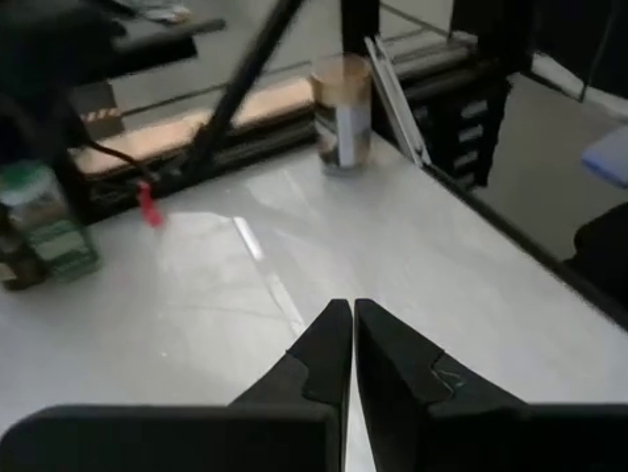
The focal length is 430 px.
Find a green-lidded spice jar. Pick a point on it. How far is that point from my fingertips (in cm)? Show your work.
Where the fingertips would meet: pixel (352, 316), depth ≈ 11.0 cm
Green-lidded spice jar: pixel (26, 190), depth ≈ 33.0 cm
Ahead = object depth - fingertip depth = 33.0 - 11.0 = 22.0 cm
Right of the fingertips ≈ -23.4 cm
Down from the fingertips ≈ -5.9 cm
Total distance = √(ahead² + right² + down²) = √(22.0² + (-23.4)² + (-5.9)²) = 32.7 cm
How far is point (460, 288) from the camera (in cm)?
34.9
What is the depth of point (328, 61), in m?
0.430
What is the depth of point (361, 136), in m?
0.443
